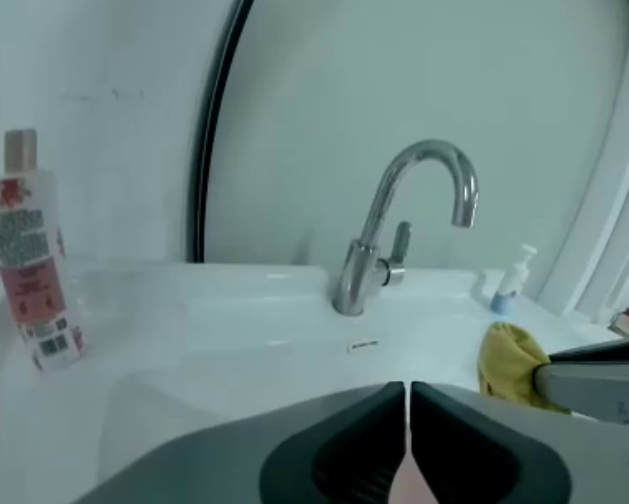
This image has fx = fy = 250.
Query: how far apart the surface at x=556, y=93 and the surface at x=281, y=390
Result: approx 108.8 cm
Query: distance camera the surface at x=352, y=206
Result: 52.5 cm or so.
Query: Estimate, in the real 3D scene, the distance from the surface at x=331, y=27 to the surface at x=181, y=281.
Result: It's about 47.0 cm.
Query: How much farther away does the surface at x=556, y=93 sit than the surface at x=331, y=27?
Result: Around 11.2 cm, I think.
